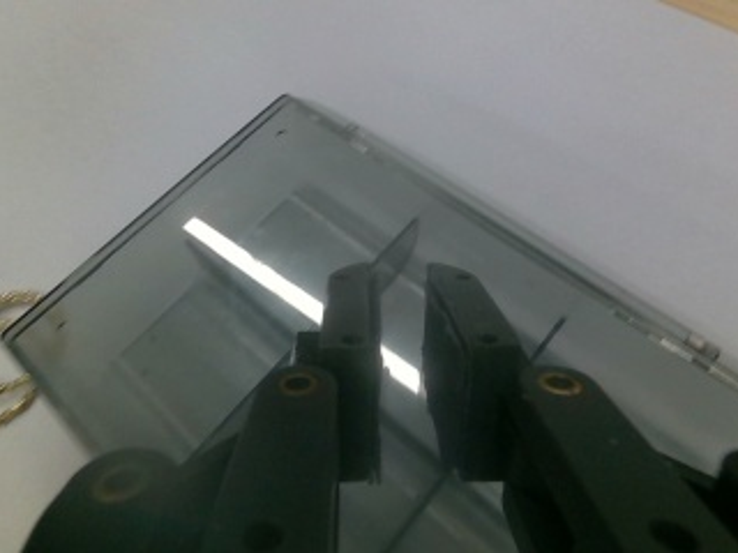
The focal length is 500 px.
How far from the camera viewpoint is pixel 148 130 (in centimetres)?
24.0

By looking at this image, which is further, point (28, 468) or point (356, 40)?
point (356, 40)

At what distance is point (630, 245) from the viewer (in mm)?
196

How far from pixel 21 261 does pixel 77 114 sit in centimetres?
8.5

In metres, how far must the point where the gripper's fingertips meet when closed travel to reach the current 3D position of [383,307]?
0.08

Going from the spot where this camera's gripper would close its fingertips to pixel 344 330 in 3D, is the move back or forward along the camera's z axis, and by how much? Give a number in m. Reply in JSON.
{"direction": "back", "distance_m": 0.031}

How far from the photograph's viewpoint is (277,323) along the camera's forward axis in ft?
0.62

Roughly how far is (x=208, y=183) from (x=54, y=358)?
9.5cm

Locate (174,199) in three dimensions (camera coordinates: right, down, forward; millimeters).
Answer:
(-87, -34, 220)

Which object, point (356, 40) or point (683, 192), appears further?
point (356, 40)

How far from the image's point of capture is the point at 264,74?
0.25 meters

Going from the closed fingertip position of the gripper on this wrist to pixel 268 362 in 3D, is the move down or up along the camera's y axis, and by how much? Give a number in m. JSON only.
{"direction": "down", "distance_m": 0.025}

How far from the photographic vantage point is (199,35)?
268 millimetres

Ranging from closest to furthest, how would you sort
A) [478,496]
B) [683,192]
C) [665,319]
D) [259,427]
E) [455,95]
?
[259,427] < [478,496] < [665,319] < [683,192] < [455,95]

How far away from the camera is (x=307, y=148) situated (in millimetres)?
227

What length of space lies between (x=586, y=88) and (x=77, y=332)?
245 mm

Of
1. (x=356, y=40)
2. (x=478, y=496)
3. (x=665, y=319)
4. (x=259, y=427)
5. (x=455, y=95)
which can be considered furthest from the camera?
(x=356, y=40)

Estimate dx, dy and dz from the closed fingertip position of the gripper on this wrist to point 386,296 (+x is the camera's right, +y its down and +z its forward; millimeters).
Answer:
(1, 1, 78)

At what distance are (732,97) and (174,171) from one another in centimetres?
25.2

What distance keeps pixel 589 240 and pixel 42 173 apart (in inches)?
9.67

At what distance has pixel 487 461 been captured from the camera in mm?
76

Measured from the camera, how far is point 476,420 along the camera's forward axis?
76 millimetres

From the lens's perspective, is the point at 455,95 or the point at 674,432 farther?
the point at 455,95

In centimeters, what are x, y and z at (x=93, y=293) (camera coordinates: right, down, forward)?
(-11.3, 0.7, 20.1)

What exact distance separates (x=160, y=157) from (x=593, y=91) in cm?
20.3

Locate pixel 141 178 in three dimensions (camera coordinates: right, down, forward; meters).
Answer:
(-0.104, -0.045, 0.227)

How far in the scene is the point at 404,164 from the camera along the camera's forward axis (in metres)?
0.22
